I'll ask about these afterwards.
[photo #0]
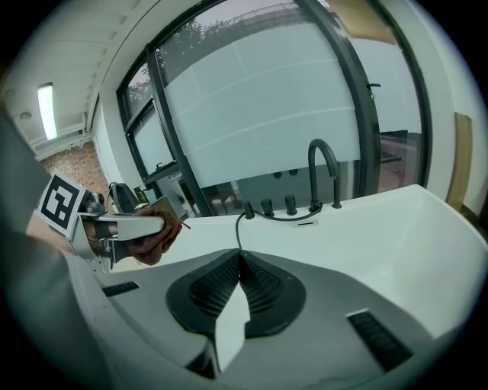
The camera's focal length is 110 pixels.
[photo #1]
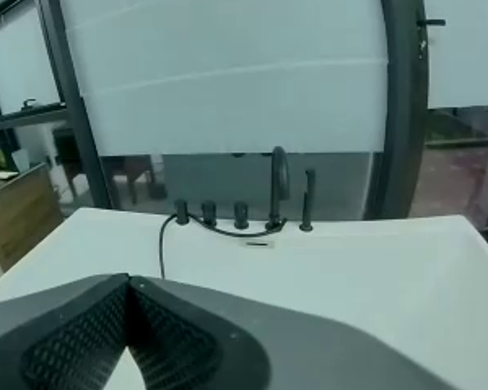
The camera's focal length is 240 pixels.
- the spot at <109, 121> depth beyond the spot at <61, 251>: 0.45 meters
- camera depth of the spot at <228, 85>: 1.05 meters
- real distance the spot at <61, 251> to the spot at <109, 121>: 0.78 meters
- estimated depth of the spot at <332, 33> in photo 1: 0.93 meters
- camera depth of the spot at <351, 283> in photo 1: 0.67 meters
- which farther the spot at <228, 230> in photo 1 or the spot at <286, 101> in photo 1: The spot at <286, 101> in photo 1
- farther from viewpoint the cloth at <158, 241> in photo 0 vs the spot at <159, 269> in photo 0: The cloth at <158, 241> in photo 0
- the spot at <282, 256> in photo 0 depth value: 0.49 meters
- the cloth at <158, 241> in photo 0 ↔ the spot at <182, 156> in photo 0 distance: 1.11 meters
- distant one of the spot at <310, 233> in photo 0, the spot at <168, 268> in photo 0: The spot at <310, 233> in photo 0
